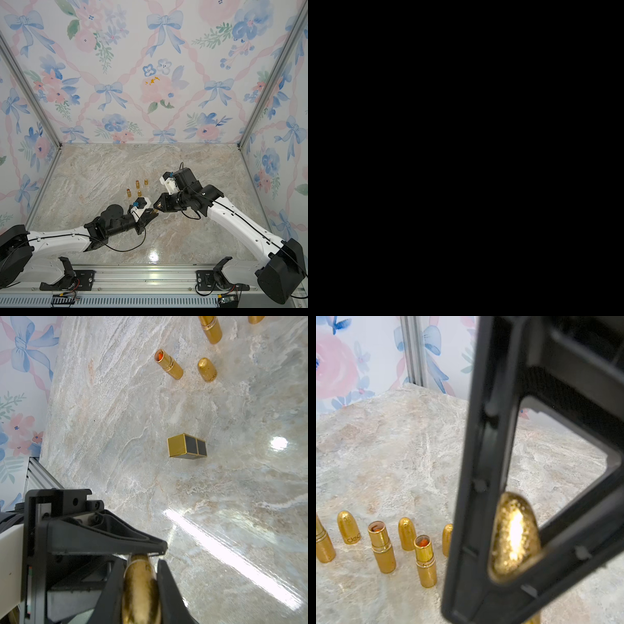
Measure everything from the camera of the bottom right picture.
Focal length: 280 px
**Is pixel (416, 506) or pixel (415, 578) the nearer one?**
That would be pixel (415, 578).

**Give me the direct distance from pixel (322, 386) to pixel (411, 336). Roughly is fine.**
25 centimeters

**Find the distance between pixel (388, 461) and the camera. Roughly is fine.**
The depth is 49 centimeters.

